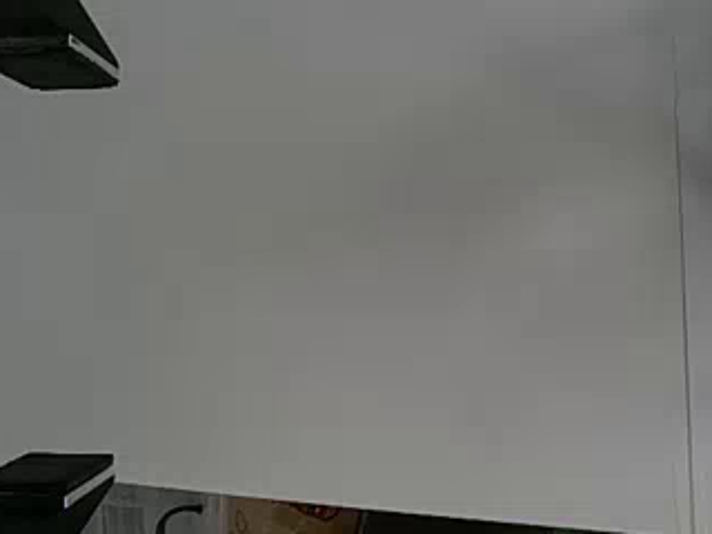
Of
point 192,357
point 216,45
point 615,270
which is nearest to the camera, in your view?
point 615,270

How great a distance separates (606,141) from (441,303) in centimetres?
18.5

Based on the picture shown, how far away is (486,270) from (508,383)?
0.296ft

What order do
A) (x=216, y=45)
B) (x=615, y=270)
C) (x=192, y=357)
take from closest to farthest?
(x=615, y=270) → (x=192, y=357) → (x=216, y=45)

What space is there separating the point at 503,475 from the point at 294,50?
405 millimetres

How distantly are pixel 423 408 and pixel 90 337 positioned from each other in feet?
1.009

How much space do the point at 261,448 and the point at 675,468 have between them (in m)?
0.316

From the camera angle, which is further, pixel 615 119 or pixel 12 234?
pixel 12 234

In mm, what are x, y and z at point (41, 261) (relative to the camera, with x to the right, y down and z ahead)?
(-303, -5, 458)

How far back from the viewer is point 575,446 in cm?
35.9

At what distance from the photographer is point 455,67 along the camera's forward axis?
16.27 inches

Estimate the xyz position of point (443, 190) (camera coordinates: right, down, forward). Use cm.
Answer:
(7.3, -6.4, 40.0)

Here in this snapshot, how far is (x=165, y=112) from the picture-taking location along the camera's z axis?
457 millimetres

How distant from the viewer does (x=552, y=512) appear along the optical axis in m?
0.356

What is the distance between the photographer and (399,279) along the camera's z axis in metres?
0.397

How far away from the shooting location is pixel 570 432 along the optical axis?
0.361 m

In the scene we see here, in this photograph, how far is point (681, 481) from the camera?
34.5 centimetres

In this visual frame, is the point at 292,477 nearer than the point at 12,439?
Yes

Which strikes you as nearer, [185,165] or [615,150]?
[615,150]

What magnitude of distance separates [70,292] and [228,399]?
0.614ft

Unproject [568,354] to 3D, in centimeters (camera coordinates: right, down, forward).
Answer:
(16.3, 6.8, 36.8)

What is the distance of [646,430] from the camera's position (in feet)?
1.157

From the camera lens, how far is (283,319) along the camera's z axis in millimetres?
409
